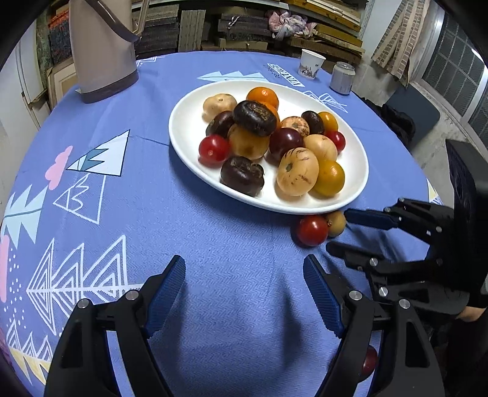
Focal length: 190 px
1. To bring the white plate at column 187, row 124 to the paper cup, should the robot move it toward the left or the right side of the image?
right
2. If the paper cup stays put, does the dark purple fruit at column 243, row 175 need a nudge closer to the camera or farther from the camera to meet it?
farther
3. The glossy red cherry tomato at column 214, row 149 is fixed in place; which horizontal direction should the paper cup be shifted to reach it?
left
